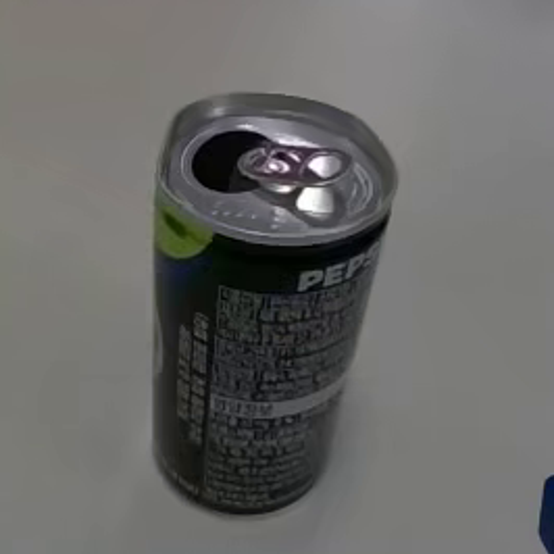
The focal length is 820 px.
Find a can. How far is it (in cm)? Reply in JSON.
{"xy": [267, 246], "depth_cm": 16.1}
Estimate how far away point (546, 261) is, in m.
0.32
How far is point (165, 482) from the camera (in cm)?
23.6
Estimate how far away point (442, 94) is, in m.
0.40
